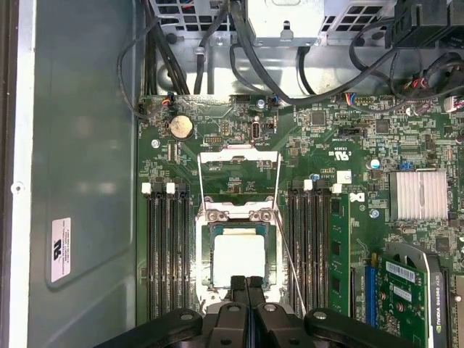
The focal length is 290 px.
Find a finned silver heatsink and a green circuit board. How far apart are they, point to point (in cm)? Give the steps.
Finned silver heatsink: at (417, 192), depth ≈ 24.7 cm
Green circuit board: at (328, 143), depth ≈ 25.8 cm
Offset in the image plane ≈ 8.7 cm
Depth offset = 25.8 − 24.7 = 1.1 cm
Total distance = √(offset in the image plane² + depth offset²) = √(8.7² + 1.1²) = 8.8 cm
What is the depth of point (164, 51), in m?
0.268
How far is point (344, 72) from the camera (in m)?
0.274
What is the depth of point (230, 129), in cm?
25.9
